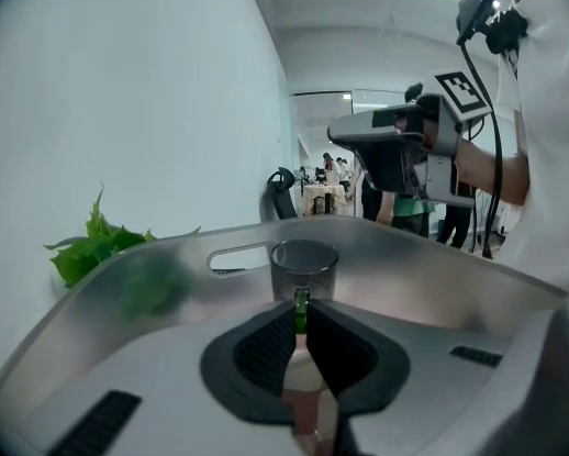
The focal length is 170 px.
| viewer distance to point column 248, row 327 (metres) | 0.070 |
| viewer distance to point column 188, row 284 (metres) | 0.169 |
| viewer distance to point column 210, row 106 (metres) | 0.510 |
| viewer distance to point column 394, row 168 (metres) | 0.171 |
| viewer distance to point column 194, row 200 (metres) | 0.491 |
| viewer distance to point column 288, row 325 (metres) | 0.090 |
